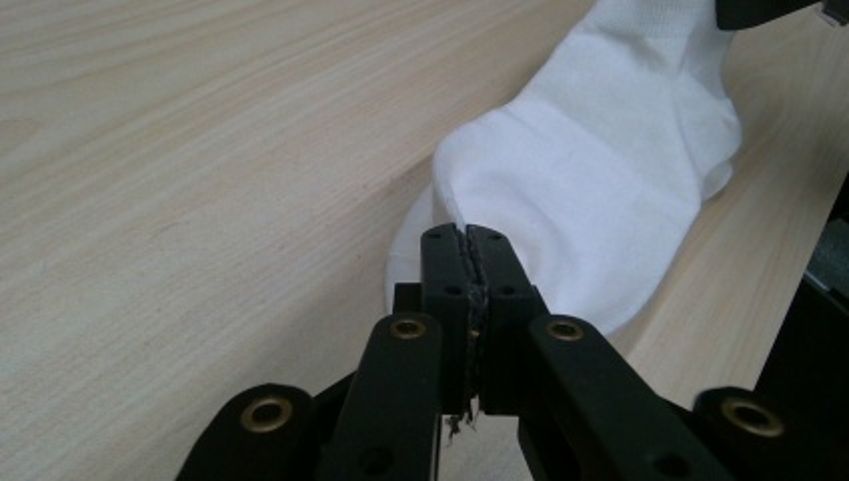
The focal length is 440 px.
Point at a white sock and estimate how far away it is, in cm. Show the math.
Position in the image: (585, 169)
Opposite edges: (493, 112), (681, 238)
Span in the image = sqrt((681 - 493)^2 + (238 - 112)^2) = 226 px
Real span: about 8.7 cm
Depth = focal length * real span / span in the image = 440 * 8.7 / 226 = 16.9 cm
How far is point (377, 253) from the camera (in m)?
0.151
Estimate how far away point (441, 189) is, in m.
0.126
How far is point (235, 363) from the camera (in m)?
0.125
